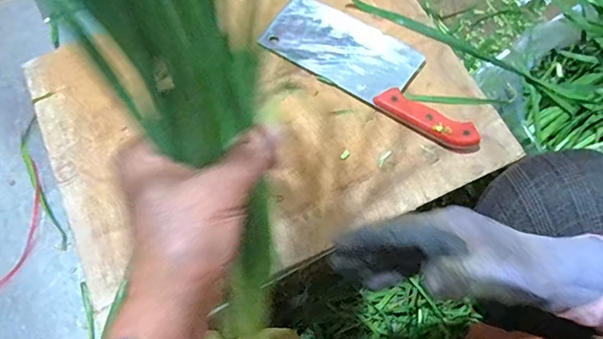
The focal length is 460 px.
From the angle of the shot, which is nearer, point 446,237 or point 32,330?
point 446,237

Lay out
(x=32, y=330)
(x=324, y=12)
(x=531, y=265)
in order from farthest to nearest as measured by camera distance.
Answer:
(x=324, y=12)
(x=32, y=330)
(x=531, y=265)

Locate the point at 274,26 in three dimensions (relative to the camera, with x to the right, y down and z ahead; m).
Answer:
(-0.033, -0.179, 0.606)

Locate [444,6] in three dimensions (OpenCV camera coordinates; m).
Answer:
(0.323, -0.358, 1.054)

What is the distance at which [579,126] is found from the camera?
1.808ft

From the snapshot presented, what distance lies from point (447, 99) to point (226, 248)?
39.2 centimetres

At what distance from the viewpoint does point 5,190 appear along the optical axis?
556 millimetres

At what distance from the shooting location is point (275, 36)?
59.9 cm

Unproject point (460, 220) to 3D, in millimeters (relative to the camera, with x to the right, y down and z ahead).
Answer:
(109, 36, 305)

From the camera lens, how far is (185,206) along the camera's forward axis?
229mm

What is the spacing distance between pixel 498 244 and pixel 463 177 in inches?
8.86

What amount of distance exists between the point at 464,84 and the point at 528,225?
0.219 m

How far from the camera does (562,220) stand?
1.224 ft

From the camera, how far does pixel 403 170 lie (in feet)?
1.691

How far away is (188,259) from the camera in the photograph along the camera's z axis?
0.717ft

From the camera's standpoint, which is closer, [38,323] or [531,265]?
[531,265]

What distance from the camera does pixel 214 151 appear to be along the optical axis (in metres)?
0.250

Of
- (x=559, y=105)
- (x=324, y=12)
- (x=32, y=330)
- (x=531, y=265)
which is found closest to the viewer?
(x=531, y=265)

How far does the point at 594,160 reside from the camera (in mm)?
389

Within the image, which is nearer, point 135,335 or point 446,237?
point 135,335

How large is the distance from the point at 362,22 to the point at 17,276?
50.7 centimetres

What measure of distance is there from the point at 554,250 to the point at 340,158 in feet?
0.884

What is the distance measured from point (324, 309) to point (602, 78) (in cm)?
47.0
